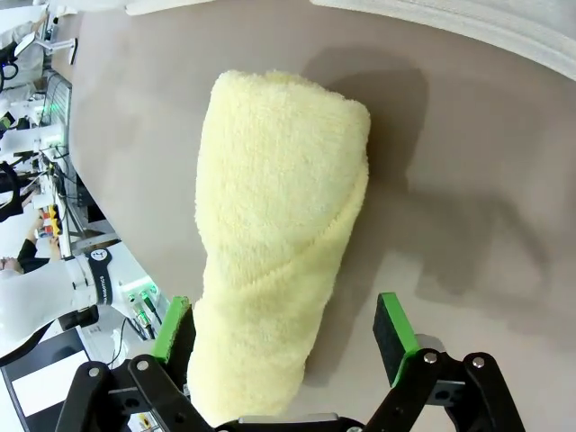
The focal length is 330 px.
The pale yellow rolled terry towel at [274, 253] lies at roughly 13.7 cm from the camera.
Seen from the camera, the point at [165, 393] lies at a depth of 7.8 cm.
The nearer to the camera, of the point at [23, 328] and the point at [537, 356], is the point at [537, 356].
